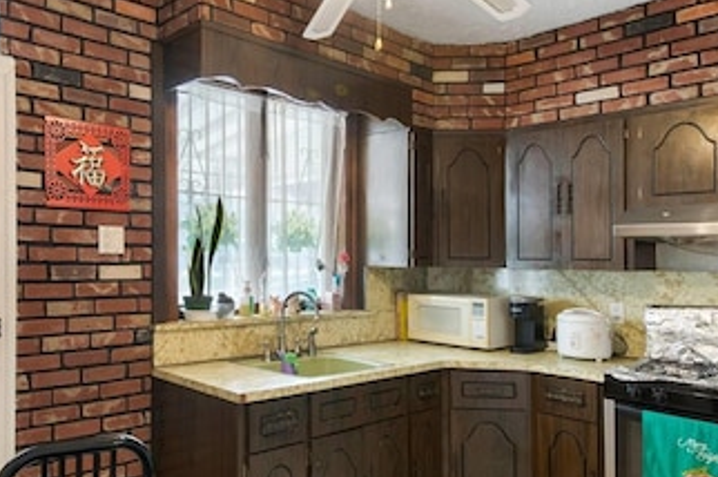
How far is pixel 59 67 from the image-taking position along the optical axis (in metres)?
2.41

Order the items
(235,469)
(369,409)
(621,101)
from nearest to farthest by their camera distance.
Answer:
1. (235,469)
2. (369,409)
3. (621,101)

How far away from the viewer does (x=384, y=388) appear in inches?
116

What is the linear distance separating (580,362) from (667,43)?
1603 millimetres

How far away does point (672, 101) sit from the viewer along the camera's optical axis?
337 cm

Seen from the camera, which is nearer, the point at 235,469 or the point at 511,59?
the point at 235,469

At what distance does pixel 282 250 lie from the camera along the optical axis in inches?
140

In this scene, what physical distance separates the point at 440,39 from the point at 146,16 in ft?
5.88

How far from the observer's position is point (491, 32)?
3.78 metres

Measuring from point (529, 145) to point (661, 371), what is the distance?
1.37m

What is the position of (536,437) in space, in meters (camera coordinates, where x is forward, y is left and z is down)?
(3.28, -0.83, 0.97)

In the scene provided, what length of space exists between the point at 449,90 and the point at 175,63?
179 cm

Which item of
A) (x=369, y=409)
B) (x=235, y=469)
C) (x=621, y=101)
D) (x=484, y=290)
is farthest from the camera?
(x=484, y=290)

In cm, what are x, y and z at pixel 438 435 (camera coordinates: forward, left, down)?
(328, -37, 98)

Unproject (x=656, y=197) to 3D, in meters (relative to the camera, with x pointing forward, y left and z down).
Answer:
(3.37, -1.38, -0.19)

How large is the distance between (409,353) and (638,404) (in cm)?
107

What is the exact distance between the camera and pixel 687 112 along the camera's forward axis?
130 inches

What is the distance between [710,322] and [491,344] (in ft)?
3.24

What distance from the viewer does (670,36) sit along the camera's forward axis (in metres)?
3.40

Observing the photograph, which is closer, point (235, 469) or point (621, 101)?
point (235, 469)

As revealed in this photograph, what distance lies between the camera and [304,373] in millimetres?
3183

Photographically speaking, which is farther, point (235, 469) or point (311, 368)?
point (311, 368)

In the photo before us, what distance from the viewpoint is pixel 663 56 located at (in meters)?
3.42
